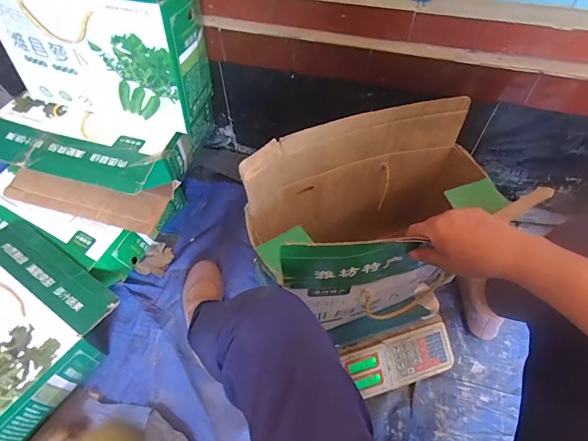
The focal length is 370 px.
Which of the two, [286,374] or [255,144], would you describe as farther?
[255,144]

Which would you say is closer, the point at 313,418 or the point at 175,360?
the point at 313,418

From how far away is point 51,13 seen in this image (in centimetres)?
57.0

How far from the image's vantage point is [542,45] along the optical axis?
63.1 cm

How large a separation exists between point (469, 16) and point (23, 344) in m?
0.945

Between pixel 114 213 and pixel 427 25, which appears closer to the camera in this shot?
pixel 427 25

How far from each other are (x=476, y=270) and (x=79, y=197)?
76.8cm

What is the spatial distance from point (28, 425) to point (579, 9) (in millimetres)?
1163

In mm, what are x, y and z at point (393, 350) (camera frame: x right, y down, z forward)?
(191, 249, 716)

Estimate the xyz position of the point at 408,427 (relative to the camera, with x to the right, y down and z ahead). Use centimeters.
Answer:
(20.9, 37.9, 68.6)

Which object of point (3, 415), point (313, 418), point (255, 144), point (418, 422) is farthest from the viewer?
point (255, 144)

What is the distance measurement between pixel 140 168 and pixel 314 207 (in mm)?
334

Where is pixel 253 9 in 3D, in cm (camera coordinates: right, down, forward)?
(-7.3, -38.3, 68.0)

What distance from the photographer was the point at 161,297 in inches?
32.59

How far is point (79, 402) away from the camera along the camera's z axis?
0.705 metres

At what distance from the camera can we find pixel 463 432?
687 mm

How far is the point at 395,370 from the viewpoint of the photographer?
71.3 centimetres

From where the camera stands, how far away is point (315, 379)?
0.354m

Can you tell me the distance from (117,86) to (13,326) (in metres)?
0.464

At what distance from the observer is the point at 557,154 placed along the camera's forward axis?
0.807 metres

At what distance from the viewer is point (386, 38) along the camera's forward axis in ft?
2.248

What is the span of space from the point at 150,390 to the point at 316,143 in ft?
1.913

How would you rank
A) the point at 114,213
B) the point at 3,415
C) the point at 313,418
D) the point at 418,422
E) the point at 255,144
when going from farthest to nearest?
the point at 255,144 > the point at 114,213 > the point at 418,422 > the point at 3,415 > the point at 313,418
